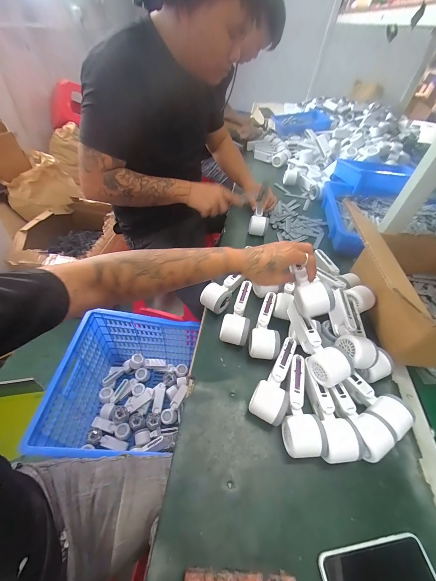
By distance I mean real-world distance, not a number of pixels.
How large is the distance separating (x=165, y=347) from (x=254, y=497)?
0.84 meters

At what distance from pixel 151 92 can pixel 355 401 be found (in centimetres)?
78.2

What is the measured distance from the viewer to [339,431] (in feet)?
1.31

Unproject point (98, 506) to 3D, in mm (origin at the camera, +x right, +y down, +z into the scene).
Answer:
(-216, 392, 451)

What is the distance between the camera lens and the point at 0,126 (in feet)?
4.55

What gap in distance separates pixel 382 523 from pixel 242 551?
204 mm

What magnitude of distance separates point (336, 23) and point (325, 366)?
2.34 meters

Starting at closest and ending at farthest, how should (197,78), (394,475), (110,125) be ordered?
(394,475), (197,78), (110,125)

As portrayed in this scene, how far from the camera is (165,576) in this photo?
307mm

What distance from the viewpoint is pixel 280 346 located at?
0.49m

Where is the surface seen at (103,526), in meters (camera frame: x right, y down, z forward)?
(-0.201, 0.415, 0.437)

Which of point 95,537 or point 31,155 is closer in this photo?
point 95,537

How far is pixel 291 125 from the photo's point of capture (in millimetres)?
1537

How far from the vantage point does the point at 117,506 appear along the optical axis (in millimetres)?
458

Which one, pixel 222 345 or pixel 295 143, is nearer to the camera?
pixel 222 345

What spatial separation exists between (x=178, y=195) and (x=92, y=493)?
68.1 centimetres

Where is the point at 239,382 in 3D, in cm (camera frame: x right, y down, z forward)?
(4.2, 17.9, 48.2)

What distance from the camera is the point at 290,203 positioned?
3.165 feet

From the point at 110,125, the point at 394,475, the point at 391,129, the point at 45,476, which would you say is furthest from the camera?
the point at 391,129

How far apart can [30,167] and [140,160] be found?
885 millimetres

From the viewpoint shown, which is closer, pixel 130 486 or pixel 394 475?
pixel 394 475

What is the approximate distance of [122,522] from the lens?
0.45 meters

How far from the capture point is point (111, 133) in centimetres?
71.2
